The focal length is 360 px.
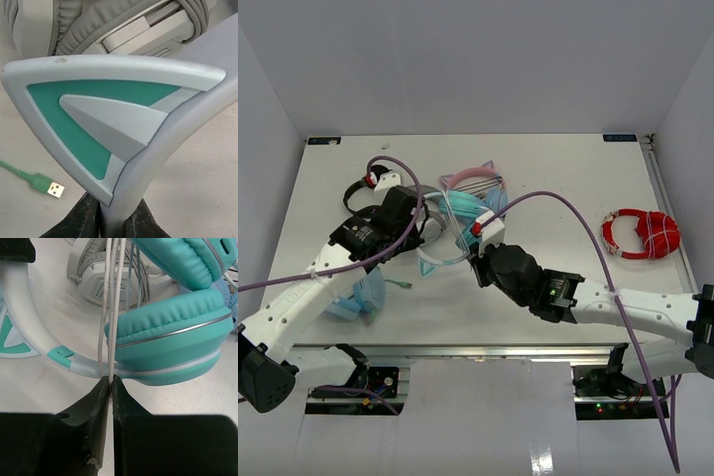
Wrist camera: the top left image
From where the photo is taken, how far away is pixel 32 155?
32.6 centimetres

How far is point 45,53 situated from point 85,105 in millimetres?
179

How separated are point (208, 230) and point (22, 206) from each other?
184 millimetres

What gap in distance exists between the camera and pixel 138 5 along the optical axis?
9.41 inches

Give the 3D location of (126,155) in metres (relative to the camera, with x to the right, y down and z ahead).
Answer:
(0.002, 0.011, 0.105)

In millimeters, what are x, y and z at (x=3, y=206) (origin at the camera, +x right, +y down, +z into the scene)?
(-106, 81, 323)

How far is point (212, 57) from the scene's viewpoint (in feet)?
0.312

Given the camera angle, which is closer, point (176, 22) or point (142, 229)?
point (142, 229)

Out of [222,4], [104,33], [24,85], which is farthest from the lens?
[222,4]

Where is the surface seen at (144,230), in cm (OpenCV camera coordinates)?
(0.7, 3.2, 9.9)

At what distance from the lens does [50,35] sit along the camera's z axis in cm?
25.3

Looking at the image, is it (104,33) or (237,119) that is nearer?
(104,33)

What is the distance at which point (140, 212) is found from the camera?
115 millimetres

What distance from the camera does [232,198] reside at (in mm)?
351

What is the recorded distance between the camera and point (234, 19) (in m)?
0.101

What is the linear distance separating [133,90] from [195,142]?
262mm

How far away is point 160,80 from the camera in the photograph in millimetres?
92

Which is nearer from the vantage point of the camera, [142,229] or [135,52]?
[142,229]

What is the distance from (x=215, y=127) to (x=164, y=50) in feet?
0.388

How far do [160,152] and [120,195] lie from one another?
2.1cm

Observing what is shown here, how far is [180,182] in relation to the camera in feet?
1.128

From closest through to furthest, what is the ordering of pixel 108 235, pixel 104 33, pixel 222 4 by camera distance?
pixel 108 235
pixel 104 33
pixel 222 4

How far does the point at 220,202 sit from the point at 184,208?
3.7 cm
